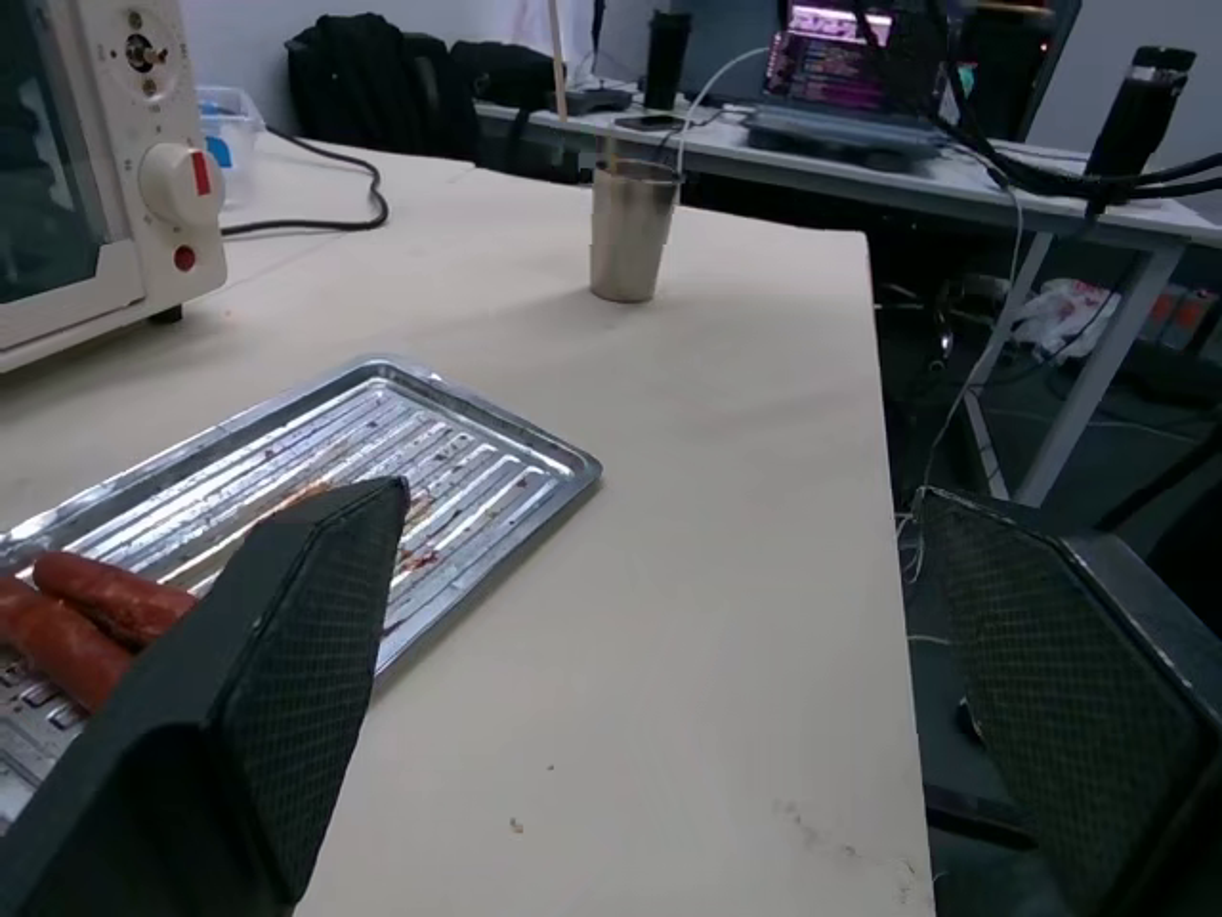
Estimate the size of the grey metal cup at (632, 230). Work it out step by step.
Actual span: about 9.4 cm
Edge pixels: (626, 302), (638, 162)
Span in the image = sqrt((638 - 626)^2 + (302 - 162)^2) = 141 px
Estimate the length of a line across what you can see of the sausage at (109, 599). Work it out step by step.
Actual span: about 1.7 cm
Edge pixels: (100, 626), (119, 570)
Span in the image = sqrt((119 - 100)^2 + (626 - 570)^2) = 59 px
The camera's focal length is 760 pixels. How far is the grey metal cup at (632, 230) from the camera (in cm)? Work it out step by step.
Distance = focal length * actual span / span in the image = 760 * 9.4 / 141 = 50.7 cm
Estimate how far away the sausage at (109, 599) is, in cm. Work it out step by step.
Distance = focal length * actual span / span in the image = 760 * 1.7 / 59 = 21.9 cm
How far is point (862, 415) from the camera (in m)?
0.423
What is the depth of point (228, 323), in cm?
43.2
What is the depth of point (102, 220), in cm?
34.7
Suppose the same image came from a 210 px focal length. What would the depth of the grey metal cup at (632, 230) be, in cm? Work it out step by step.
Distance = focal length * actual span / span in the image = 210 * 9.4 / 141 = 14.0 cm
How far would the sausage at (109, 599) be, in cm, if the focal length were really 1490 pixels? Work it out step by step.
Distance = focal length * actual span / span in the image = 1490 * 1.7 / 59 = 42.9 cm
